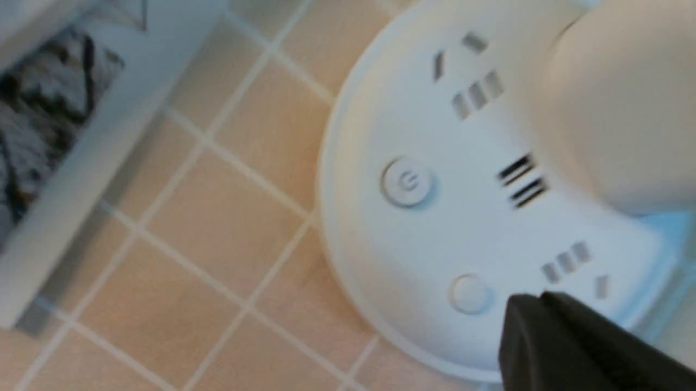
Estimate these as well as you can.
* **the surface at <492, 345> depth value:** 16.5 cm
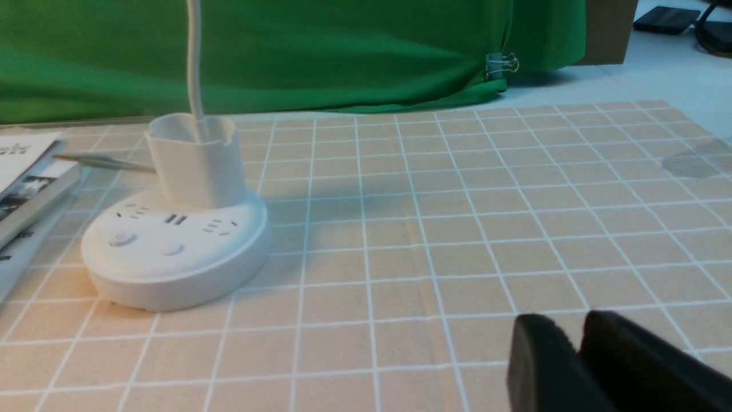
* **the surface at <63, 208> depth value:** 47.2 cm
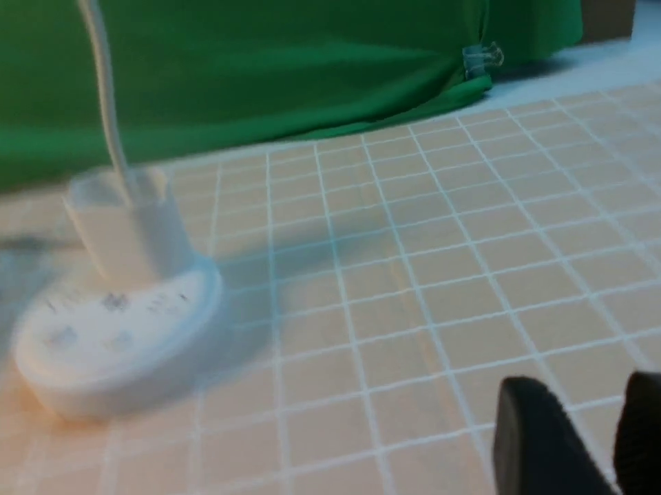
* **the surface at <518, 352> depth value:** 35.3 cm
